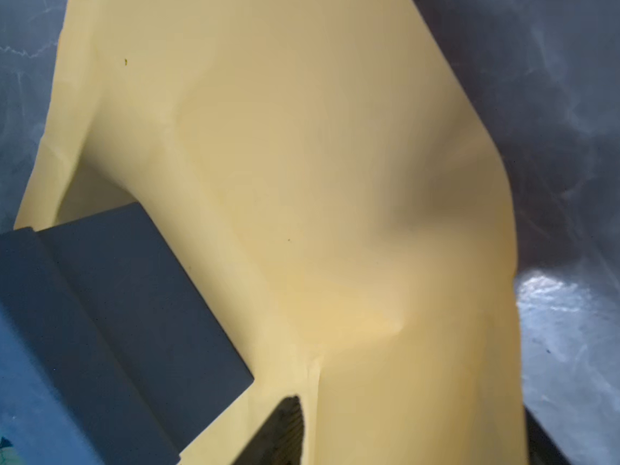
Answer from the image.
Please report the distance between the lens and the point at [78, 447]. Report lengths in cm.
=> Around 19.7cm
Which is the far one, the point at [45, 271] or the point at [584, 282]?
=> The point at [45, 271]
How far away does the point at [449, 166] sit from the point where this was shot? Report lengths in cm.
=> Around 11.6cm
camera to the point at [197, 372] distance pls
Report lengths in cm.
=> Around 22.3cm
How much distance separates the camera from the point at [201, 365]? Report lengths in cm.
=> Around 22.5cm
